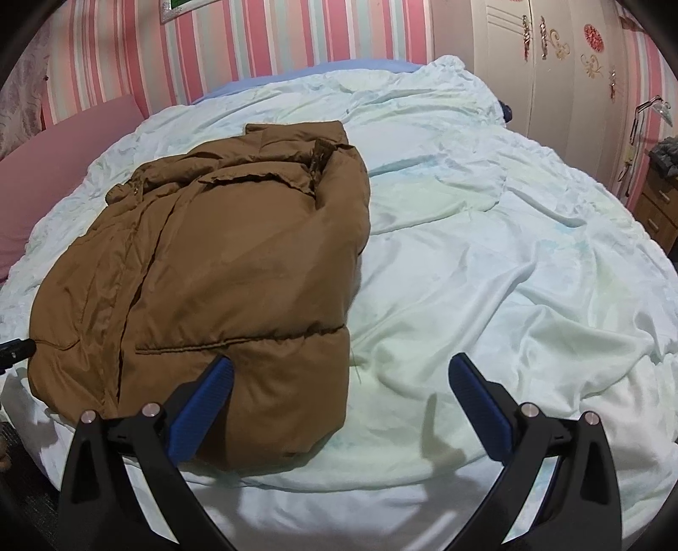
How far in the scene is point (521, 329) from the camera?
0.535 feet

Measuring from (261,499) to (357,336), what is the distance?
130 mm

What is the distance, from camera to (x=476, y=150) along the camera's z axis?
0.504m

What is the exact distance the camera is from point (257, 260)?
131 millimetres

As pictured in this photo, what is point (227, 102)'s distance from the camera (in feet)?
2.827

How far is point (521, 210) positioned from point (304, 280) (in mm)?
335

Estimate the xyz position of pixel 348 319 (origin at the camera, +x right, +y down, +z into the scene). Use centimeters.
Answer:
(0.6, 2.8, 19.2)

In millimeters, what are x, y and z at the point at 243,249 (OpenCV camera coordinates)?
(-54, -18, 140)

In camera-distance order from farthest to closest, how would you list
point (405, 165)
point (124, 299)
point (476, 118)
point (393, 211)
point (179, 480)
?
1. point (476, 118)
2. point (405, 165)
3. point (393, 211)
4. point (124, 299)
5. point (179, 480)

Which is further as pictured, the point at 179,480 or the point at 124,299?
the point at 124,299

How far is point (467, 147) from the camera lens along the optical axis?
522 millimetres

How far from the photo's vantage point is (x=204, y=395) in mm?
80

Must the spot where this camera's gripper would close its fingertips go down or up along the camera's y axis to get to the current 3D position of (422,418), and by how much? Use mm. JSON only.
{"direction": "down", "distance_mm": 43}

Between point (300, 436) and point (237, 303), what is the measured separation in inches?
2.83

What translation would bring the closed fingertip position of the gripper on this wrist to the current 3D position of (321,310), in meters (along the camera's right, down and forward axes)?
(-0.010, -0.022, 0.002)

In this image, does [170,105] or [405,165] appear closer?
[405,165]

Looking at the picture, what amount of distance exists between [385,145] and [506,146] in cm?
33.8

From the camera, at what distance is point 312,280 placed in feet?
0.437

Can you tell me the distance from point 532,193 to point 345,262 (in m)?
0.391

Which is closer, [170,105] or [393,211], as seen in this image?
[393,211]

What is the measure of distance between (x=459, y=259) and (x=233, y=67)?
2.000 m

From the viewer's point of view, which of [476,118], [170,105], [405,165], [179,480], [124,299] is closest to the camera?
[179,480]

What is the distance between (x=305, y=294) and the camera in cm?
12.8

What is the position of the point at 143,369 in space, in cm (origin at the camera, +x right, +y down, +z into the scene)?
(-11.6, 5.2, 11.6)

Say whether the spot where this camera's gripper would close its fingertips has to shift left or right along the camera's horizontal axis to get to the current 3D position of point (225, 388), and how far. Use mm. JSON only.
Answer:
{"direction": "left", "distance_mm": 49}

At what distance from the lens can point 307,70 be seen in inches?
49.23

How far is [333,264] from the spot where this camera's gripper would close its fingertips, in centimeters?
4.9
